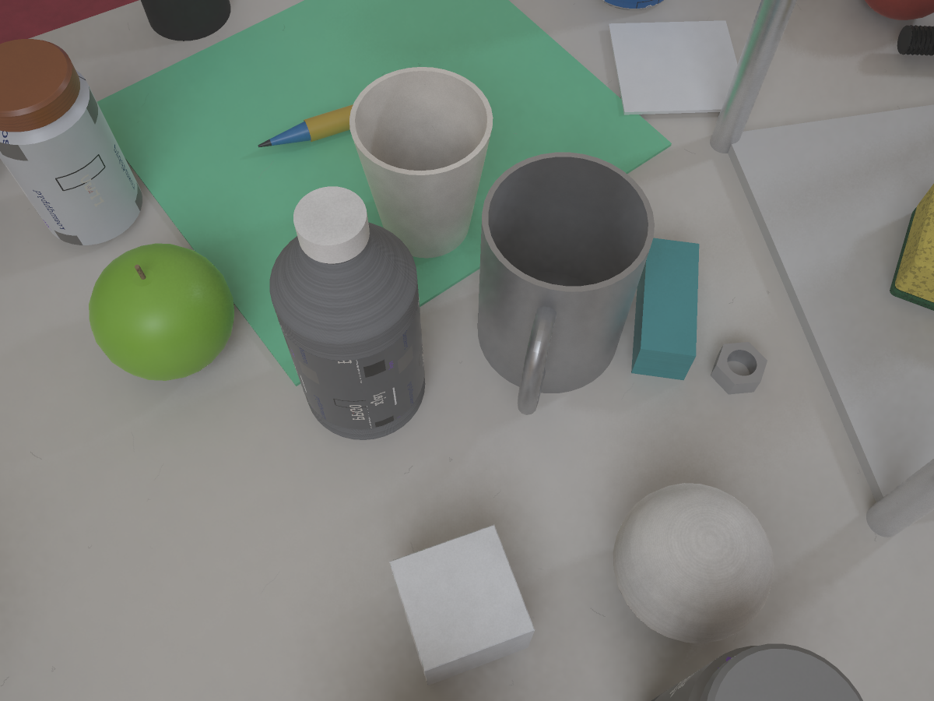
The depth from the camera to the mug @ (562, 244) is 19.9 inches.
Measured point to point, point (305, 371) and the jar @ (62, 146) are 7.4 inches apart.
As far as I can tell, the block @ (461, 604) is 15.6 inches from the camera.
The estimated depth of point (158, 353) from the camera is 17.8 inches.
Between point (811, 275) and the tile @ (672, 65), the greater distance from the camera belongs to the tile @ (672, 65).
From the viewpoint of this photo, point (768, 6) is 19.0 inches away.
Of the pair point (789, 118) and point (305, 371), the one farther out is point (789, 118).
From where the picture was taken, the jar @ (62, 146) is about 18.4 inches away.
